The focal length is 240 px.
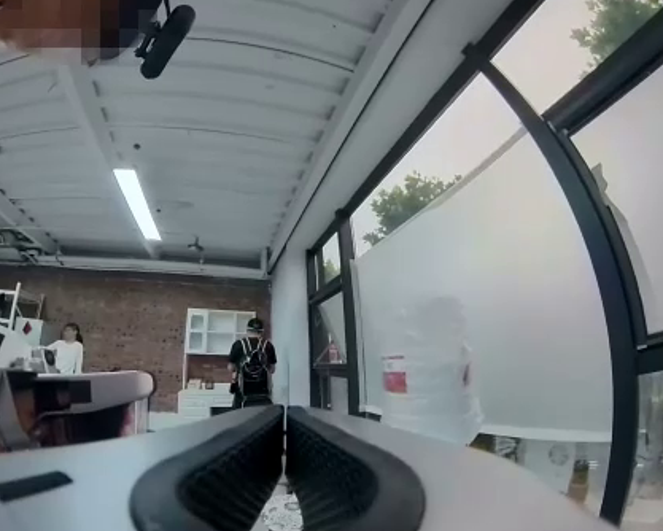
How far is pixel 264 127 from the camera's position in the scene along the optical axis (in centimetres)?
173.0

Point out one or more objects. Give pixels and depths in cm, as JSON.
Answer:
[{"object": "bottle", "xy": [428, 369], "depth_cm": 55.0}]

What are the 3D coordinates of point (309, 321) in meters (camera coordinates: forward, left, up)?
(2.808, 0.258, -0.673)

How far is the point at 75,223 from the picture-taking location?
214.7 cm

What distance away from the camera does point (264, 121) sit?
5.504ft

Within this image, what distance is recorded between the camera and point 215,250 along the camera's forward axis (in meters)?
3.429

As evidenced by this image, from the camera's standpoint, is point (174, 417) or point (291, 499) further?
point (174, 417)

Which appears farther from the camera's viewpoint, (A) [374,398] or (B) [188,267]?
(B) [188,267]

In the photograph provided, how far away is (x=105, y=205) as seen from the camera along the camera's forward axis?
2059mm

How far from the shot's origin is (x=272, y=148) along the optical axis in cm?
193.2

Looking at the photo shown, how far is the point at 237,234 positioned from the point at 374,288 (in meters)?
2.119

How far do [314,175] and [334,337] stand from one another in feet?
5.308

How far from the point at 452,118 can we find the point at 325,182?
1.121 metres

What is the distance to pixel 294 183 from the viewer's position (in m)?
2.367

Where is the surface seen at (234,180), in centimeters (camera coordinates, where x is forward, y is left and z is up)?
(219.9, 92.7, 85.9)

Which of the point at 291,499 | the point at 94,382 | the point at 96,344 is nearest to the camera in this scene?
the point at 94,382

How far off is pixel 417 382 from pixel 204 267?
331.7 cm

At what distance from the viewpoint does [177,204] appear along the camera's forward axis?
92.30 inches
